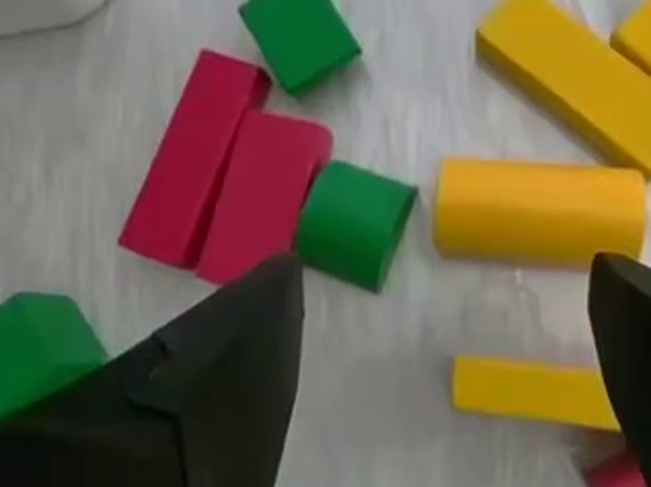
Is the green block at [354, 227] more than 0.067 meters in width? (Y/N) N
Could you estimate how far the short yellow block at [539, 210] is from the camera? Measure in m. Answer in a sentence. I'd say 0.194 meters.
